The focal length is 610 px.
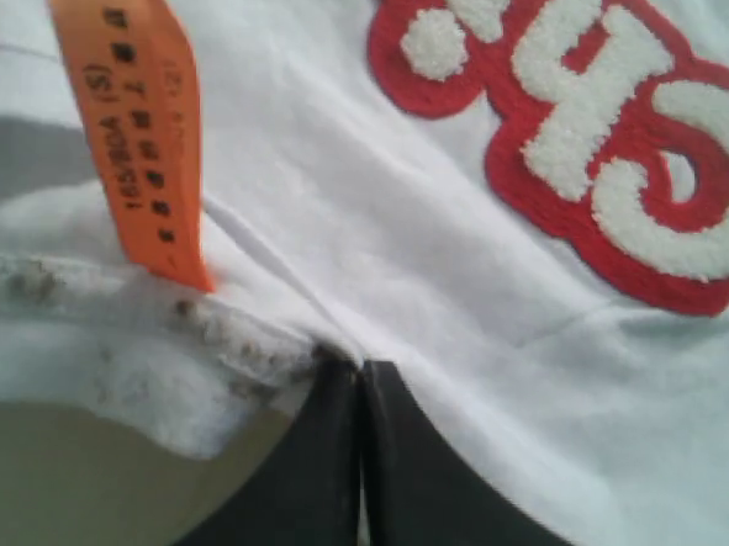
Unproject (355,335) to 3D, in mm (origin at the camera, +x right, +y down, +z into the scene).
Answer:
(-2, 16, 158)

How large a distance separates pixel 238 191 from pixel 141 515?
0.081 m

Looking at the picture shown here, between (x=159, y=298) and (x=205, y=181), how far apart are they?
41mm

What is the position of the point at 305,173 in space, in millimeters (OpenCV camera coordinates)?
(-16, -27, 162)

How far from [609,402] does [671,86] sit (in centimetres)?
10.4

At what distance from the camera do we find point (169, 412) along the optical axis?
13.1 centimetres

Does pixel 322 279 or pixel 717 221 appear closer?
pixel 322 279

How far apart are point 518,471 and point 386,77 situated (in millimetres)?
114

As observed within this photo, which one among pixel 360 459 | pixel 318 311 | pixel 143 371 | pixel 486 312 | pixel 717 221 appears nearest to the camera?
pixel 360 459

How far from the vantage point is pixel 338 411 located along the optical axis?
9.5cm

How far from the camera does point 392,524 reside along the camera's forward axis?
67mm

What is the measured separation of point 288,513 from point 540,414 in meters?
0.122

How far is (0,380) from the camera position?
0.420 feet

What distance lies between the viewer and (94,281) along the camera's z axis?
0.409ft

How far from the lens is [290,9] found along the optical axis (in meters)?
0.165

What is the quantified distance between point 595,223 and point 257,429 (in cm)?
11.6

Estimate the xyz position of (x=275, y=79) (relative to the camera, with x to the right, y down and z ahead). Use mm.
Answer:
(-24, -52, 161)

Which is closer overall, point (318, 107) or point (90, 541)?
point (90, 541)

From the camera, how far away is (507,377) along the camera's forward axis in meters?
0.175

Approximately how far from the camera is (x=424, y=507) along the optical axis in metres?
0.071

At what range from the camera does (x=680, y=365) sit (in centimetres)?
19.1

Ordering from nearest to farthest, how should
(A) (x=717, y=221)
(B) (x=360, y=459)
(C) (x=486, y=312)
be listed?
(B) (x=360, y=459), (C) (x=486, y=312), (A) (x=717, y=221)

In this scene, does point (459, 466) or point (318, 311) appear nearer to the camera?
point (459, 466)
